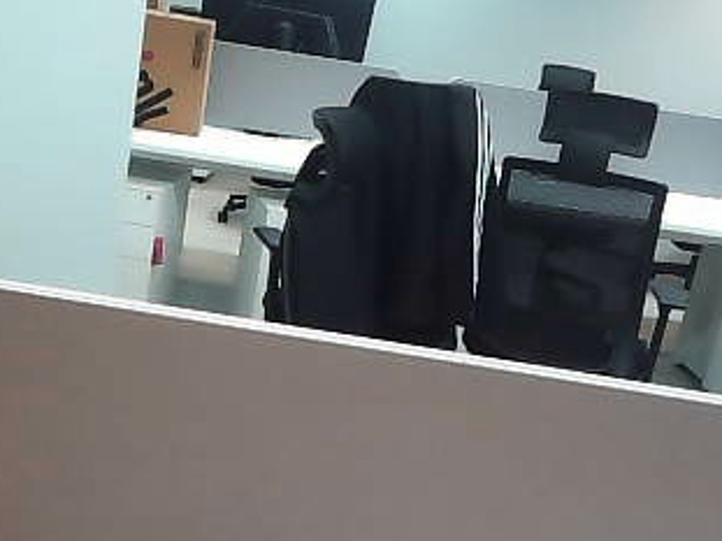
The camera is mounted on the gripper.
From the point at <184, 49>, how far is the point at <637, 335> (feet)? 6.2 feet or so.
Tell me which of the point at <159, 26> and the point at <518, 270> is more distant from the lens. The point at <159, 26> is further.
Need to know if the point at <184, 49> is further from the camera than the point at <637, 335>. Yep.
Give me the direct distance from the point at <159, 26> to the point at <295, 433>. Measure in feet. Best guess: 10.7 feet.
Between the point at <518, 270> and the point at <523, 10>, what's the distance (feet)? That's roughly 9.6 feet.
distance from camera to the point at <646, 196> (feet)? Around 10.2 feet.
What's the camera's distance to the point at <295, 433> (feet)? Estimated at 2.5 feet.
